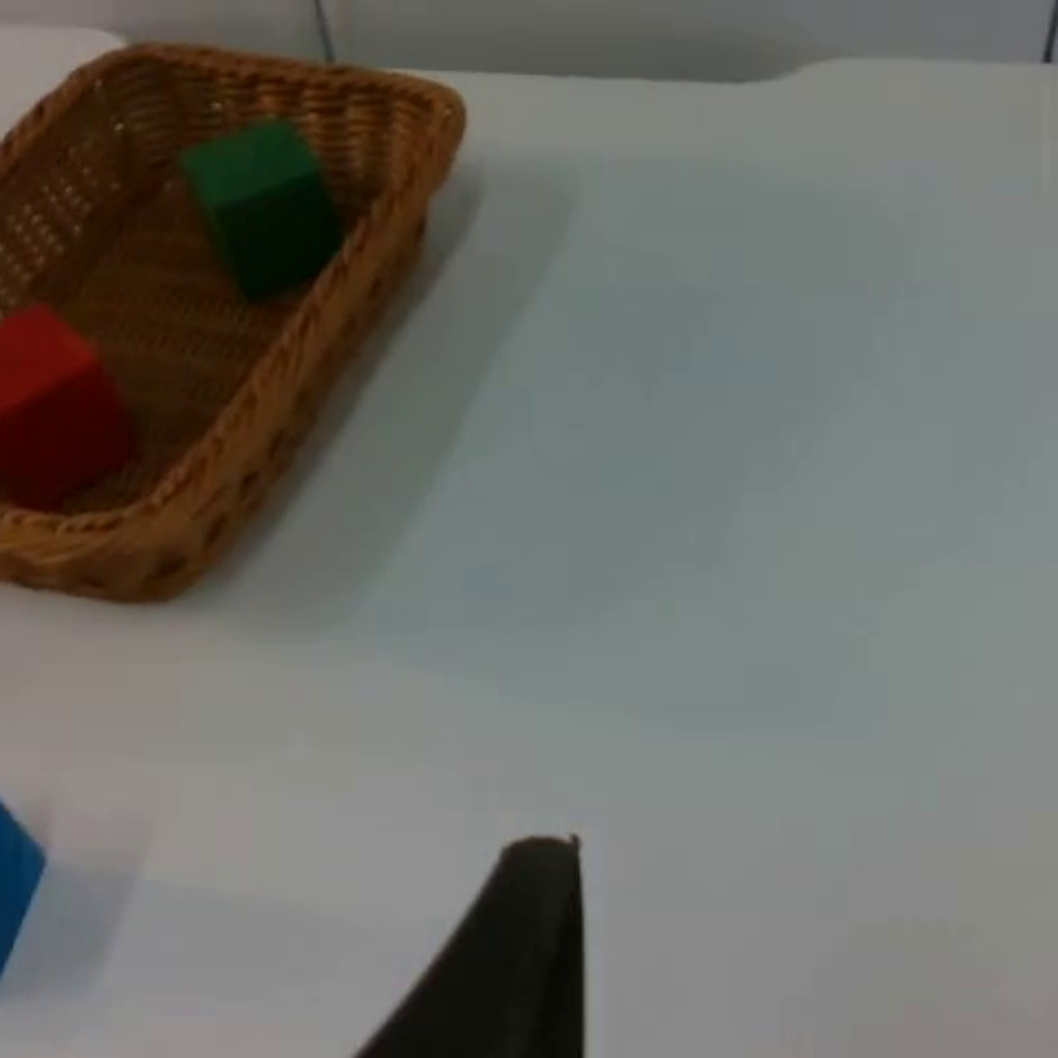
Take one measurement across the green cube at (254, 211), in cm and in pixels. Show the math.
Real size ≈ 5.1 cm
Opposite edges: (211, 230), (324, 183)
Size in the image = √((324 - 211)² + (230 - 183)²) = 122 px
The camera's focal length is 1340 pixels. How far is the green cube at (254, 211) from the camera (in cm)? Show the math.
Depth = focal length · real size / size in the image = 1340 · 5.1 / 122 = 56.0 cm
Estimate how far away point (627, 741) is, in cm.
45.3
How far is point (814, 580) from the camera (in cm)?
49.2
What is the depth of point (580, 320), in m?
0.593
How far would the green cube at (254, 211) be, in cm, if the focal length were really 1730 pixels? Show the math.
Depth = focal length · real size / size in the image = 1730 · 5.1 / 122 = 72.3 cm
